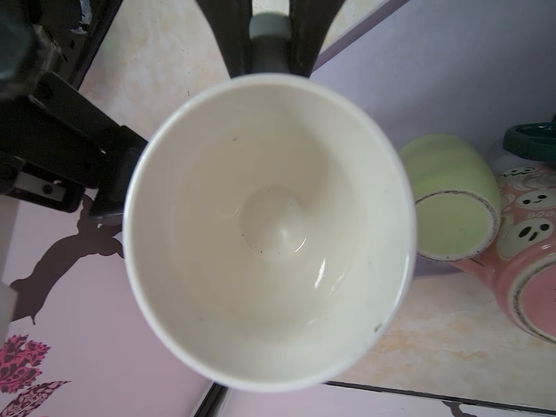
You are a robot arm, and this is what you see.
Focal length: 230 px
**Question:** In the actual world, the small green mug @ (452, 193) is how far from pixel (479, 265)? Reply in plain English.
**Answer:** A straight line from the small green mug @ (452, 193) to pixel (479, 265) would be 6.3 centimeters long.

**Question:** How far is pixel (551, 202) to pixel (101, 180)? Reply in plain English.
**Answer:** Measured in 3D, the distance from pixel (551, 202) to pixel (101, 180) is 31.1 centimeters.

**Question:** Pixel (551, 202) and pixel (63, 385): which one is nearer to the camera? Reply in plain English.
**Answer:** Weighing pixel (551, 202) against pixel (63, 385) for camera distance, the nearer is pixel (551, 202).

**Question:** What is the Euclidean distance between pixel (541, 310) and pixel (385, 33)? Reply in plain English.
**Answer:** A straight line from pixel (541, 310) to pixel (385, 33) would be 23.1 centimeters long.

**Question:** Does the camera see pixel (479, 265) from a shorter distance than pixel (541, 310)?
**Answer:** no

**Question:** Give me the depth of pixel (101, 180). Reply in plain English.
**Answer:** In this image, the depth of pixel (101, 180) is roughly 16.3 centimeters.

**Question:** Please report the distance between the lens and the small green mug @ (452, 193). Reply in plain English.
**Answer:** The small green mug @ (452, 193) has a depth from the camera of 15.8 centimeters.

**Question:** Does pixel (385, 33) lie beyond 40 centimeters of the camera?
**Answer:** no

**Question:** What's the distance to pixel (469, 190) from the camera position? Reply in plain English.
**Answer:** Seen from the camera, pixel (469, 190) lies at a depth of 15.5 centimeters.

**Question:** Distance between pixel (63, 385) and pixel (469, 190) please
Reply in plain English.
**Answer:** As the crow flies, pixel (63, 385) to pixel (469, 190) is 69.4 centimeters.

